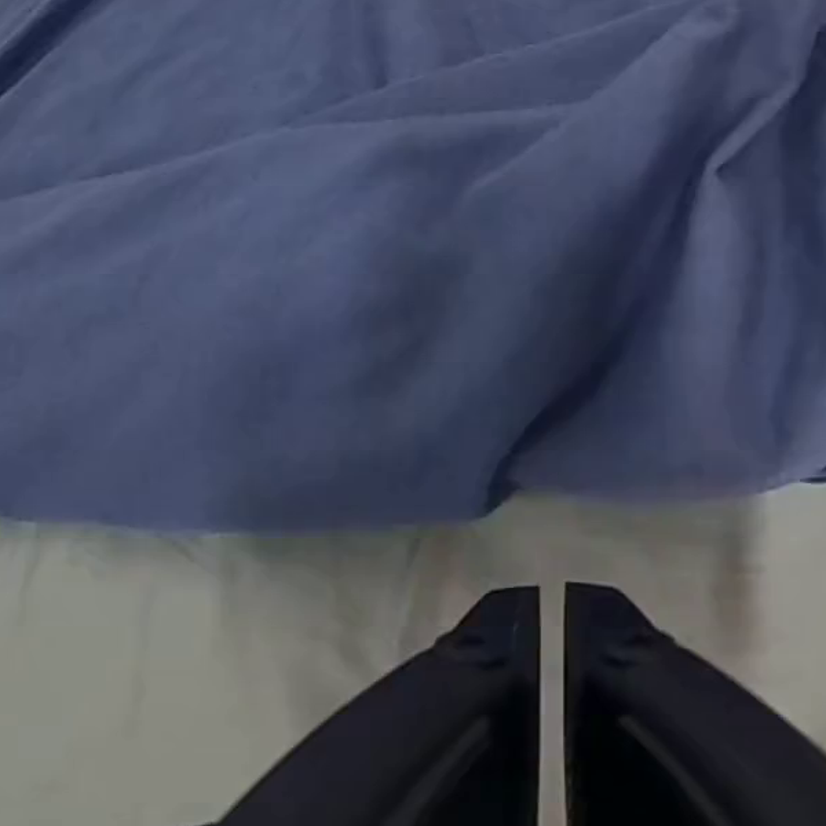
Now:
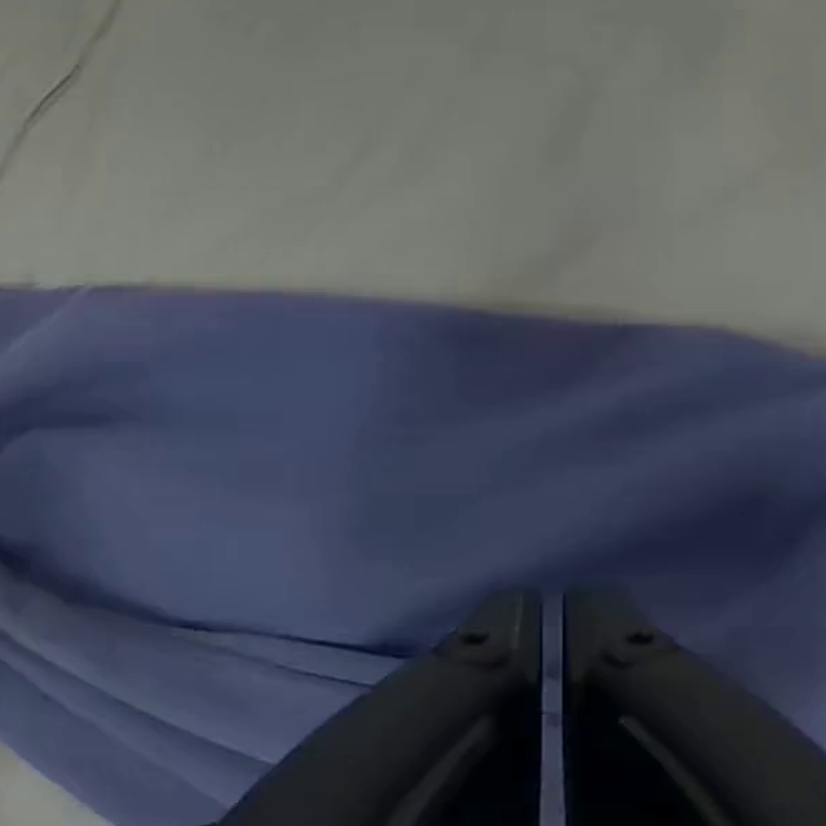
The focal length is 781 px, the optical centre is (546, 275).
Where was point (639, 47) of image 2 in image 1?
[222, 63]
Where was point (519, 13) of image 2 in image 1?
[141, 52]
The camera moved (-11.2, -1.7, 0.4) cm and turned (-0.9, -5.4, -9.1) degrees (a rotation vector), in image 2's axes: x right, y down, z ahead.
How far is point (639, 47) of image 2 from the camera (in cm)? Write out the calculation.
In image 1: (222, 63)
Lens distortion: too large to triangulate
Depth ≈ 26.7 cm
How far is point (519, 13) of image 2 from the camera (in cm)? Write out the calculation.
In image 1: (141, 52)
Lens distortion: too large to triangulate
Depth ≈ 29.4 cm
